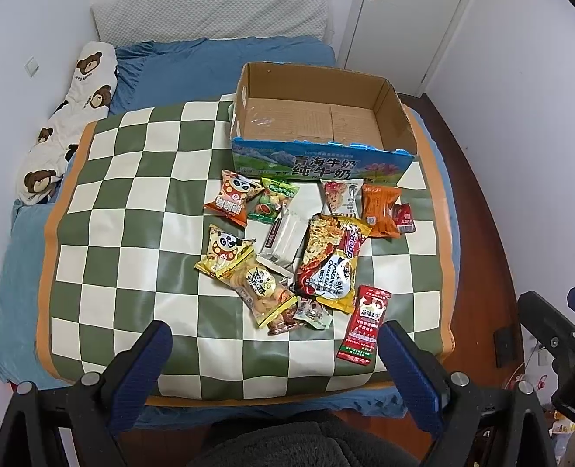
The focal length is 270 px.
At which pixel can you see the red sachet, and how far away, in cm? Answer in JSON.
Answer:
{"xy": [364, 323], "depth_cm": 42.3}

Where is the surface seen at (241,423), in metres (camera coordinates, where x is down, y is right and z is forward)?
(0.451, -0.102, 0.526)

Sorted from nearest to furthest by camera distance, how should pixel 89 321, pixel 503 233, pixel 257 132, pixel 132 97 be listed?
pixel 89 321 < pixel 257 132 < pixel 132 97 < pixel 503 233

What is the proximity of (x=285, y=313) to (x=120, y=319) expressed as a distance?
0.273 metres

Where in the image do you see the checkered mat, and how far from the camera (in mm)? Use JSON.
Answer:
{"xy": [131, 220], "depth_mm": 423}

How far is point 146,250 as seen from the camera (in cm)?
41.4

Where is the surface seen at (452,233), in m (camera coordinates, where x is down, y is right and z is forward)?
(-0.002, 0.368, 0.528)

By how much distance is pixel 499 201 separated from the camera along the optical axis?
56.53 inches

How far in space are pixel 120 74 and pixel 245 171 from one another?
119.7cm

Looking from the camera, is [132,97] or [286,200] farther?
[132,97]

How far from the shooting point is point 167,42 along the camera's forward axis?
1.194 metres

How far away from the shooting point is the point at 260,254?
430 millimetres

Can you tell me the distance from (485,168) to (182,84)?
6.382 ft

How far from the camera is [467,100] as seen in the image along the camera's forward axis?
4.933 feet

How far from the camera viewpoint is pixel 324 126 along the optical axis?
56.0 centimetres

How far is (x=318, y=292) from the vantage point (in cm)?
43.4

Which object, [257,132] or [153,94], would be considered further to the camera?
[153,94]

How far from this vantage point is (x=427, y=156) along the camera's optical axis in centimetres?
55.1

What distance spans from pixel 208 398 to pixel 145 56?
1.602 meters
